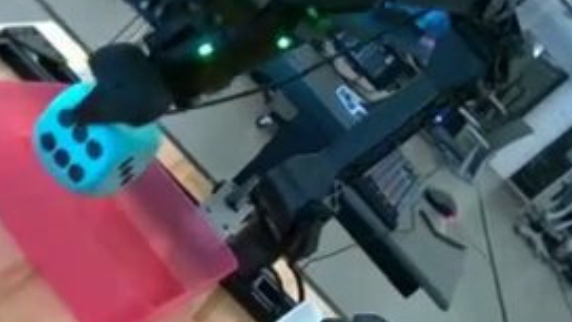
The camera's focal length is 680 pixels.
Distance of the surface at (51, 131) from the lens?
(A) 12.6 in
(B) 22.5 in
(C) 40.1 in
B

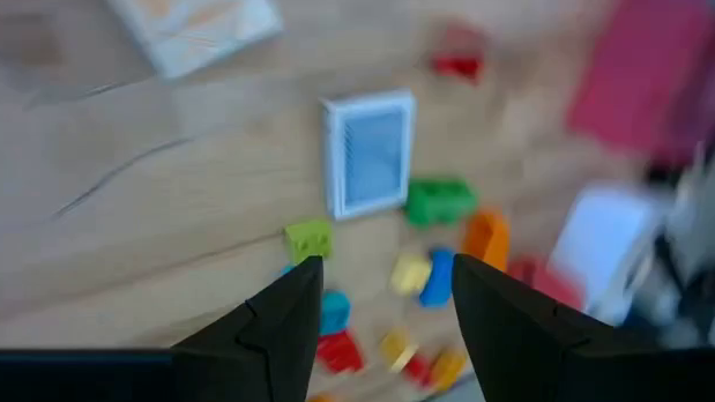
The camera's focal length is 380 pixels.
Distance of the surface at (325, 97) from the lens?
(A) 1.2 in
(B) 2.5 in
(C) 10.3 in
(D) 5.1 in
C

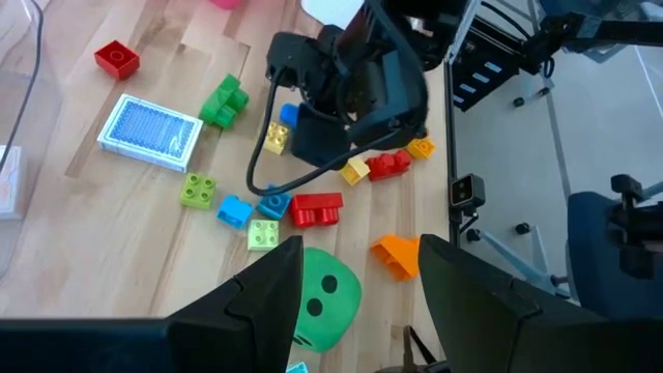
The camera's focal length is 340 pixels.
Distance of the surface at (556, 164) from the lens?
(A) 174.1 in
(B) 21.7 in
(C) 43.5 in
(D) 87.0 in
D

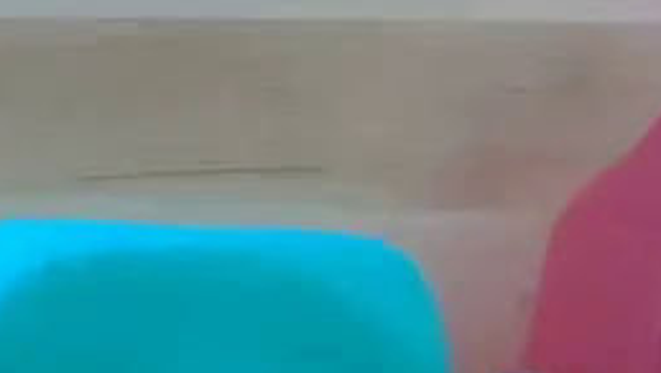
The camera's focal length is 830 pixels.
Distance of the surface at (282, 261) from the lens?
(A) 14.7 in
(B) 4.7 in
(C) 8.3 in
B

